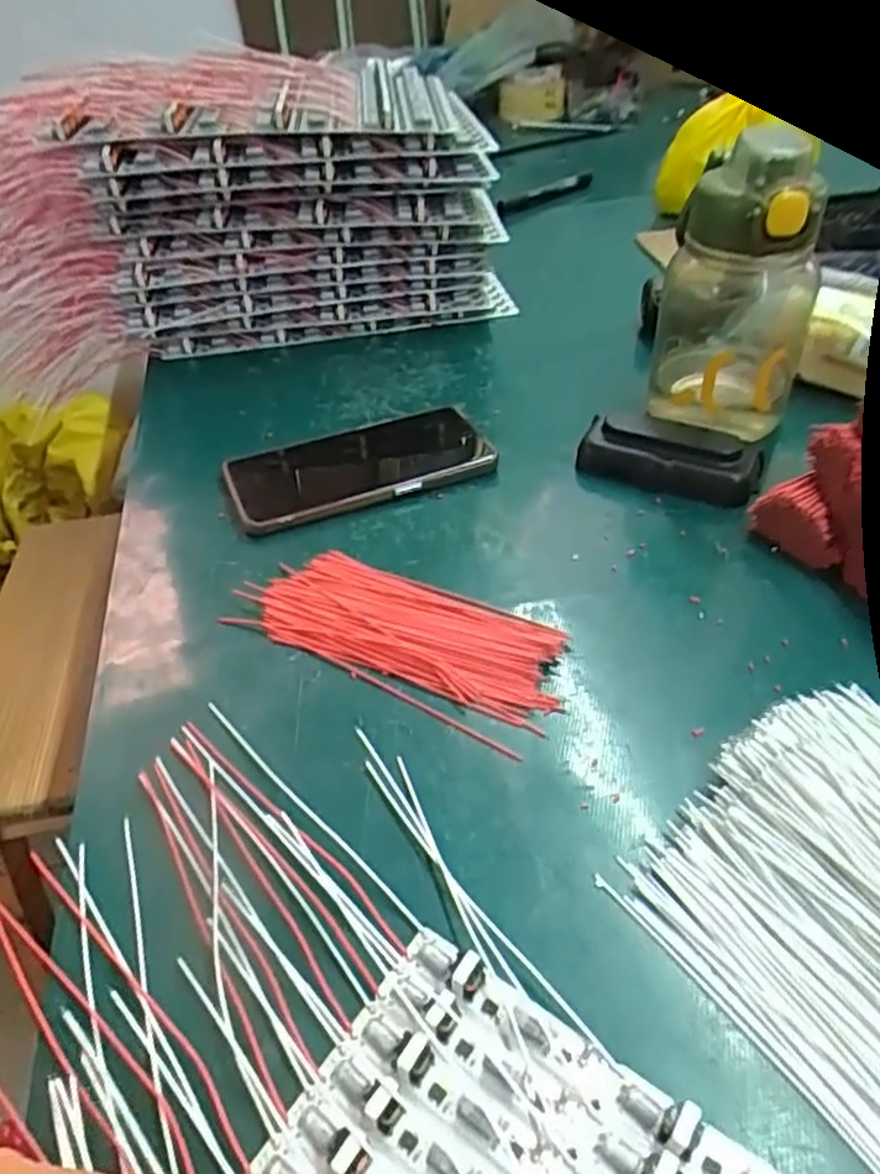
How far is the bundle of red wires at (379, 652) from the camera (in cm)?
38.0
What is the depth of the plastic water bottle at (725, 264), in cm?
46.7
